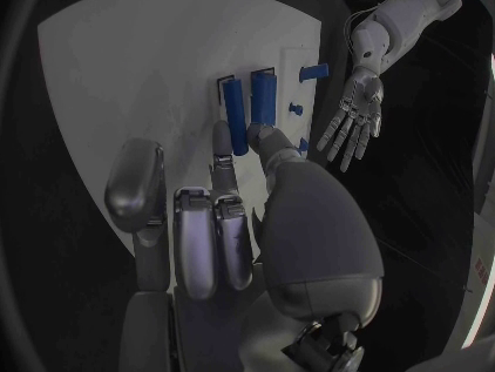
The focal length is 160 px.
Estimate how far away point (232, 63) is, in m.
0.141
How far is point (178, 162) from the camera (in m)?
0.132
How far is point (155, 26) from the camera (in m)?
0.079
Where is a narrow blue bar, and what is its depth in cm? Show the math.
Position in the image: (262, 96)
Endpoints: (251, 97), (276, 97)
Size in the image = 276 - 251 = 25 px
True size ≈ 2.6 cm
Distance from the camera = focal length × true size / size in the image = 160 × 2.6 / 25 = 16.6 cm
